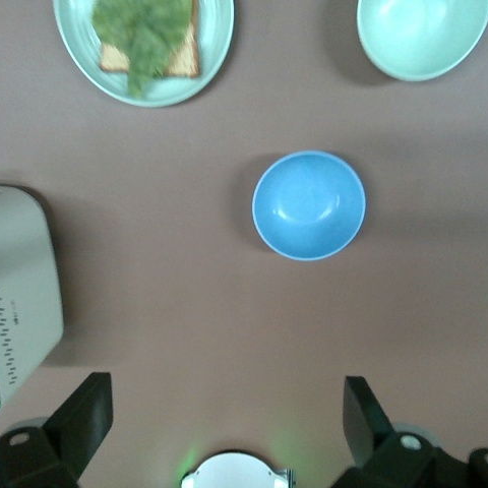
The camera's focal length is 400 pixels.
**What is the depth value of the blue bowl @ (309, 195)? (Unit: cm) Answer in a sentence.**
The estimated depth of the blue bowl @ (309, 195) from the camera is 51.5 cm.

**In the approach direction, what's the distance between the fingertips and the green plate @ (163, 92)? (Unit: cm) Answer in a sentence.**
Measured along the approach axis, the fingertips are short of the green plate @ (163, 92) by 33.1 cm.

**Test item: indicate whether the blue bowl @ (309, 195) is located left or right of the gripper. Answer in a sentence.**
Compared with the jaws, the blue bowl @ (309, 195) is off to the right.

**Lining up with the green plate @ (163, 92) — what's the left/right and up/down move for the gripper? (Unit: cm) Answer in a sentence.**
To aim the arm at the green plate @ (163, 92), jog it 9.9 cm to the left and 22.3 cm up.

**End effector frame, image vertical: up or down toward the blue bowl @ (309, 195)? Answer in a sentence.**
The gripper, to aim squarely at the blue bowl @ (309, 195), must move in the image up.

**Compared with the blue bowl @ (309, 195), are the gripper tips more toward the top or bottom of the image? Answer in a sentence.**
The gripper tips are closer to the bottom edge than the blue bowl @ (309, 195).

